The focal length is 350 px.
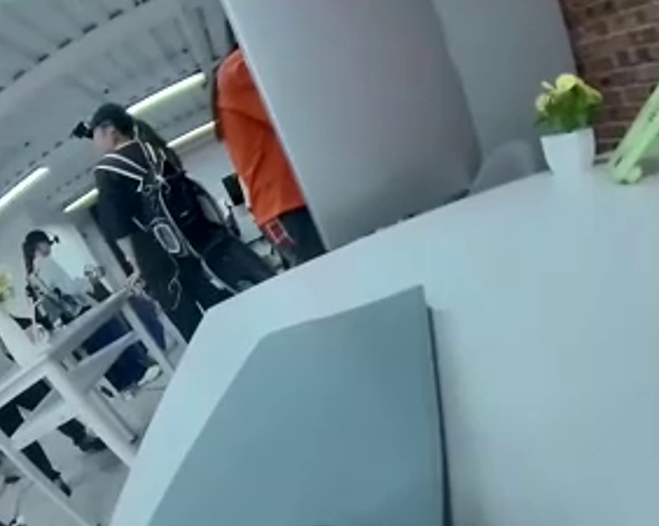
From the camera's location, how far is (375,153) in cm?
92.9

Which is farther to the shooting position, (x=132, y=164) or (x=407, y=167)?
(x=132, y=164)

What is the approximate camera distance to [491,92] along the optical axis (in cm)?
98.7

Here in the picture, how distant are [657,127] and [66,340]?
169.0 centimetres

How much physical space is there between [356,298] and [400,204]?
66.7cm

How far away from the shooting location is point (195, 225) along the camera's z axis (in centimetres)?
174.4

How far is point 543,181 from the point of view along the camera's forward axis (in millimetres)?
535

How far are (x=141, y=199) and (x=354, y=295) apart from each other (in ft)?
5.01

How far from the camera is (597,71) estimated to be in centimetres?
100.9

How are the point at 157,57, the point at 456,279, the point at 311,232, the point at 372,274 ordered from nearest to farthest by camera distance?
the point at 456,279
the point at 372,274
the point at 311,232
the point at 157,57

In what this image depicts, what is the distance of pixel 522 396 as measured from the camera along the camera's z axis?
5.80 inches

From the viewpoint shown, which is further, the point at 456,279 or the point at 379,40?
the point at 379,40

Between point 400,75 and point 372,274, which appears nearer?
point 372,274

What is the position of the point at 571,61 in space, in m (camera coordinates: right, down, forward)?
(0.790, -0.748, 1.035)

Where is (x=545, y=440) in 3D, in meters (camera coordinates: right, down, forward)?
(0.090, 0.071, 0.117)

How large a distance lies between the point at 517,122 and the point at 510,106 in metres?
0.06

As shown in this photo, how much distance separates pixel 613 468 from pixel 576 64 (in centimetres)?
145.8

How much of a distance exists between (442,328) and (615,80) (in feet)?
4.32

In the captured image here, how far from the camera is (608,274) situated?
211 mm

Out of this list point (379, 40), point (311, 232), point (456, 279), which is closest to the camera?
point (456, 279)

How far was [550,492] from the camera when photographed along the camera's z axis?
9.4 cm

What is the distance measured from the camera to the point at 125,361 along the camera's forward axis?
109.22 inches

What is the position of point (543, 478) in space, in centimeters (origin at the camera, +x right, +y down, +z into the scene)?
(8.0, 7.9, 10.2)
